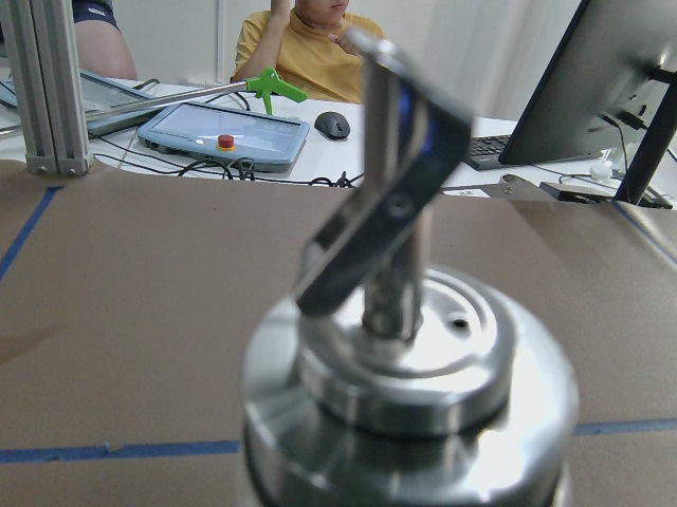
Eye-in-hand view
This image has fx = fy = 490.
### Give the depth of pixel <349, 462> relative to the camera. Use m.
roughly 0.126 meters

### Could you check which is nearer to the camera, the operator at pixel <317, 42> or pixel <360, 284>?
pixel <360, 284>

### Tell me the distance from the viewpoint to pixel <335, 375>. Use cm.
roughly 13.6 centimeters

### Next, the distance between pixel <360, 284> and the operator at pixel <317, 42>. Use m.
roughly 1.443 meters

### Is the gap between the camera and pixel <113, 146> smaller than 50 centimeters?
nope

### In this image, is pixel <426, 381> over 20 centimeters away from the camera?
nope

